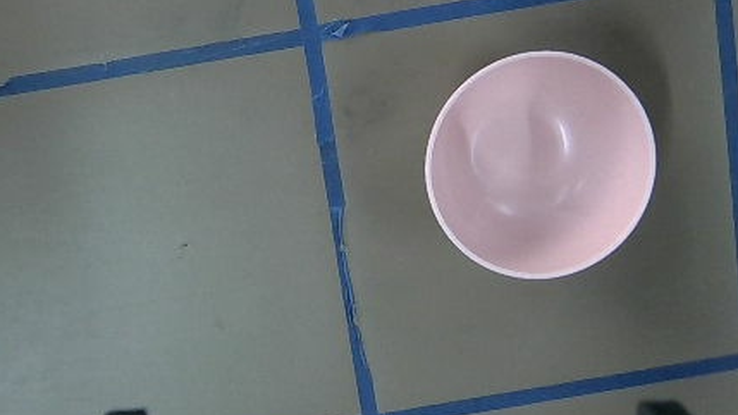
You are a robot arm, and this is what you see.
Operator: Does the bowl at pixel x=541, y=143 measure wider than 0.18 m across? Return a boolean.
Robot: false
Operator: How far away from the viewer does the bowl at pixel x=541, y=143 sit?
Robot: ~0.461 m
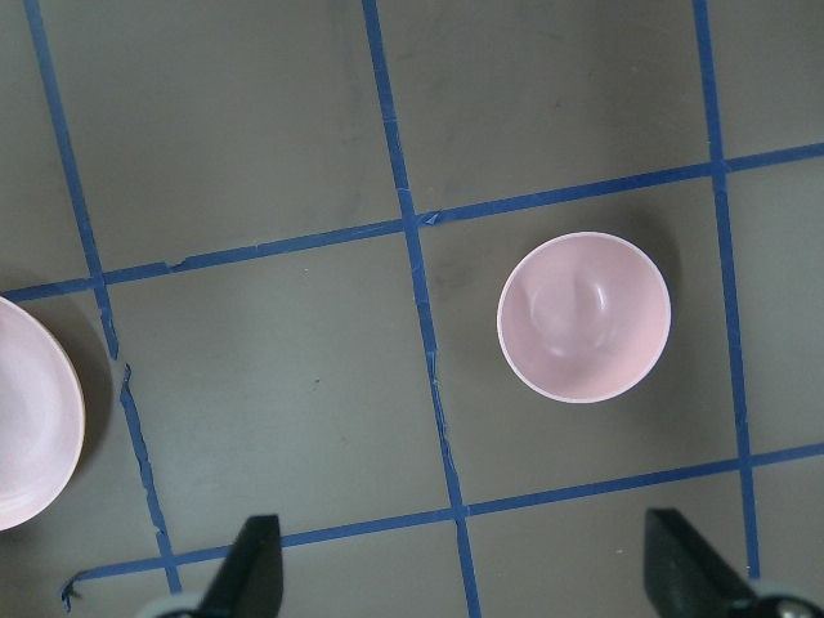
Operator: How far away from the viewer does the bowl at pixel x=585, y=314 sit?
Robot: ~0.461 m
